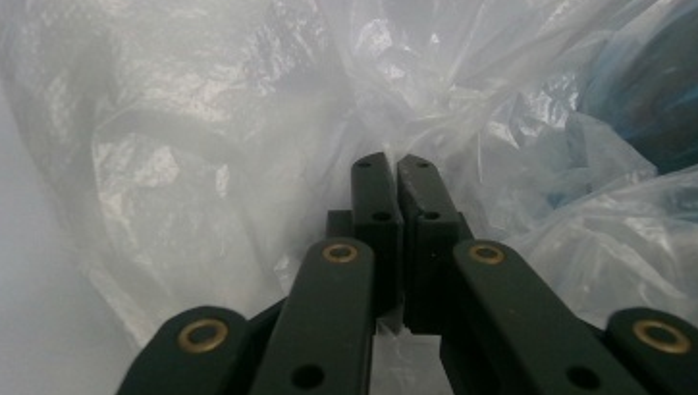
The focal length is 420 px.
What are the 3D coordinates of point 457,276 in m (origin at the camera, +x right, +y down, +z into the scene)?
(0.019, 0.014, 0.071)

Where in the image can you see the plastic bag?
(191, 143)

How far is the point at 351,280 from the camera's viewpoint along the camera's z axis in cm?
6.8

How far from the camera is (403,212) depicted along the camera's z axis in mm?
93

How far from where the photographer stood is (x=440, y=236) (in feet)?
0.263

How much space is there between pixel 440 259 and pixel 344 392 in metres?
0.039

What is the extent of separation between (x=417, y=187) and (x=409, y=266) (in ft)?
0.060

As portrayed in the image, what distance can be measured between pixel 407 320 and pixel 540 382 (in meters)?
0.039

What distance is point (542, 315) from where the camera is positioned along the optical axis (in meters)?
0.060

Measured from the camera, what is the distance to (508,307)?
0.061m

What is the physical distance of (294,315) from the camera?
6.1 centimetres

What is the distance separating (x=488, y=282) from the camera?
0.218ft

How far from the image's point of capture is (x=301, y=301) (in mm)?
63

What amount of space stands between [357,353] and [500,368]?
0.021m

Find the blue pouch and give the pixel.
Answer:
(695,95)

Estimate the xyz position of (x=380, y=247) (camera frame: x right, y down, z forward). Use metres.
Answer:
(0.006, 0.010, 0.083)
